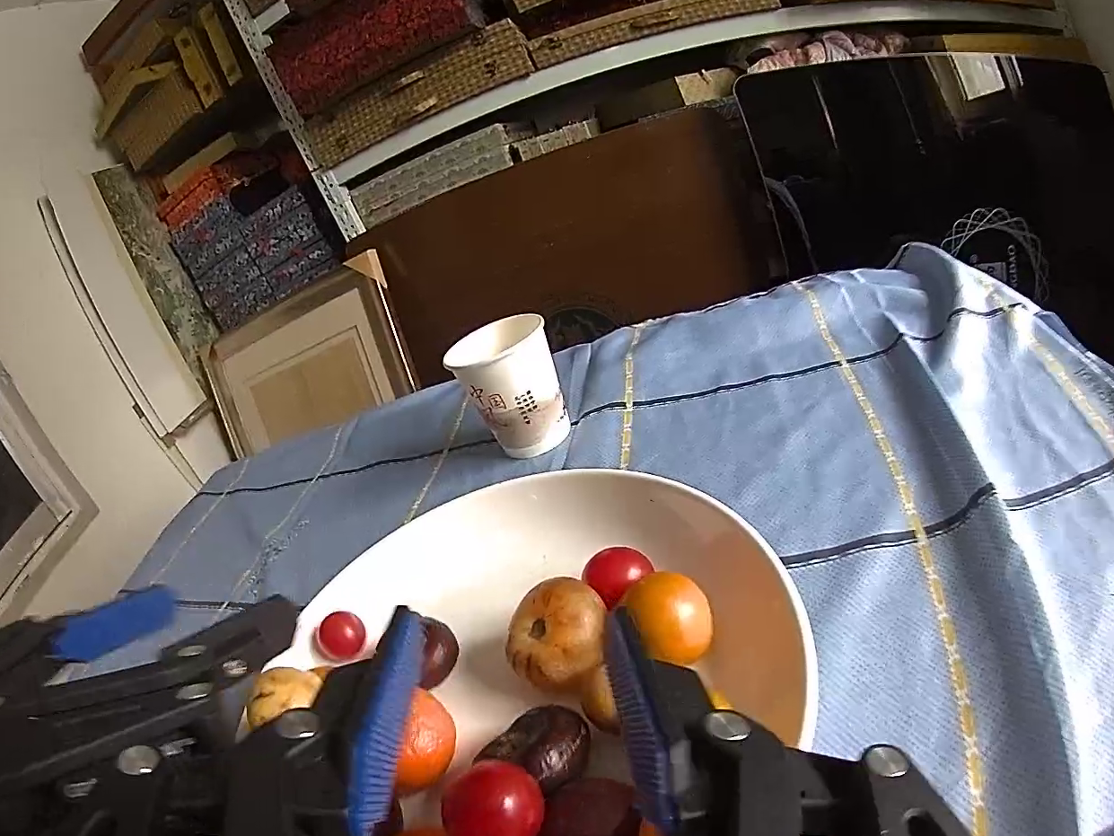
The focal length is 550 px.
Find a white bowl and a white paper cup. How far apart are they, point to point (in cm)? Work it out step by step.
White bowl: at (464, 564), depth ≈ 30.3 cm
White paper cup: at (504, 365), depth ≈ 34.3 cm
Gap across the image ≈ 12.1 cm
Depth gap = 34.3 - 30.3 = 4.0 cm
Straight-line distance = √(gap across the image² + depth gap²) = √(12.1² + 4.0²) = 12.7 cm
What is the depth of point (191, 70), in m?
0.989
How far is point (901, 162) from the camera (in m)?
0.717
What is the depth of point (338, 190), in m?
1.144
